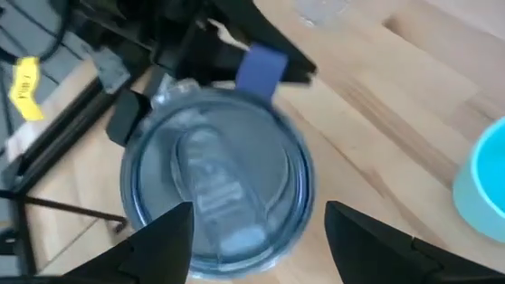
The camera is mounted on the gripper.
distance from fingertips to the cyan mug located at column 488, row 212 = 18.1 centimetres
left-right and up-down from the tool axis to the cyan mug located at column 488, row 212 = right: 16.0 centimetres; down: 4.0 centimetres
